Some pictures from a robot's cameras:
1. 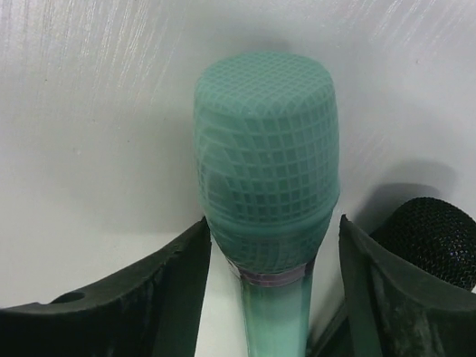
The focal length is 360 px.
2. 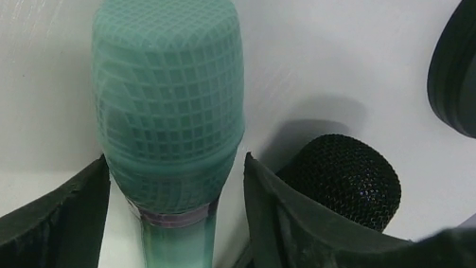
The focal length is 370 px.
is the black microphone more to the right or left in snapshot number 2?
Right.
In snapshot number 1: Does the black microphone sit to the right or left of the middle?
Right.
